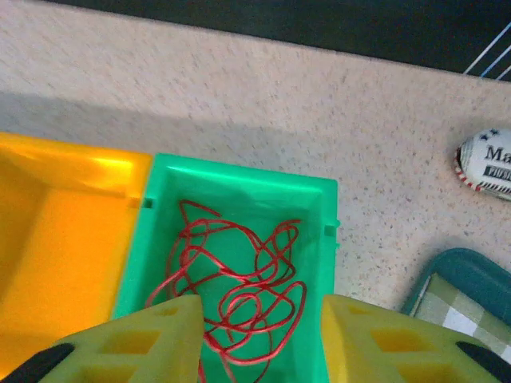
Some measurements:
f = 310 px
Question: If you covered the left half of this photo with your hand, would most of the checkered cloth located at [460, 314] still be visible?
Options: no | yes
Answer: yes

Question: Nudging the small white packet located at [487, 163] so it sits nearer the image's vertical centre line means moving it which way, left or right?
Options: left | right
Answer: left

